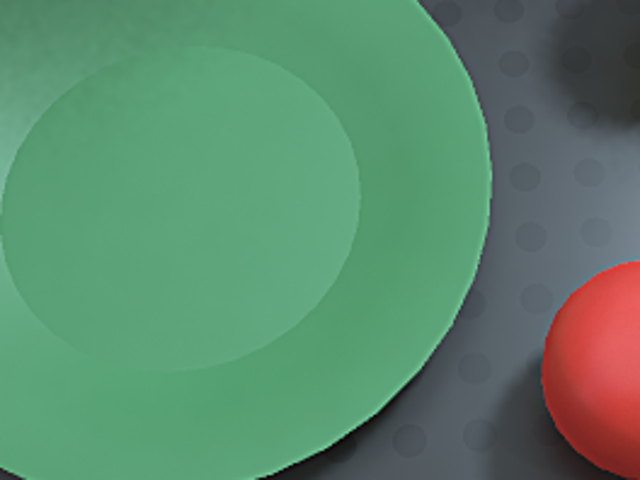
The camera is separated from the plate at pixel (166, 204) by 56 centimeters.
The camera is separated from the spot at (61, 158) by 57 centimeters.
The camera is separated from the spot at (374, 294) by 53 centimeters.
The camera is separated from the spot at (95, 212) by 56 centimeters.
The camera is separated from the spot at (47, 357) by 54 centimeters.
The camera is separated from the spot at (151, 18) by 59 centimeters.
